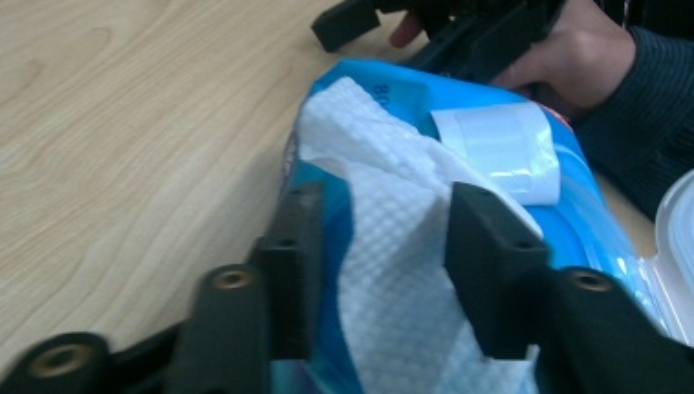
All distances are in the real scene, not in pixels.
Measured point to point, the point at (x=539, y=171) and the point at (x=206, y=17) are 226 millimeters apart.
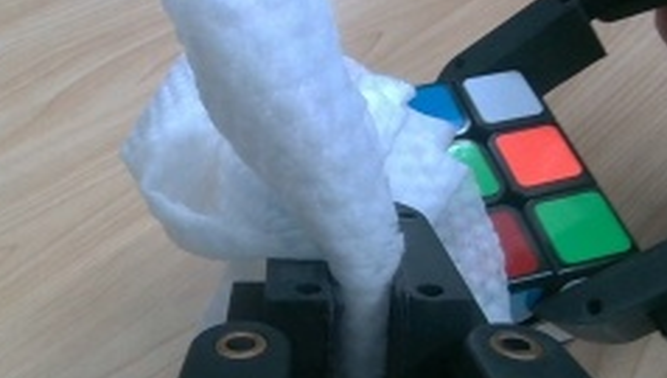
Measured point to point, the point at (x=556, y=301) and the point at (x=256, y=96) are 76 millimeters apart.
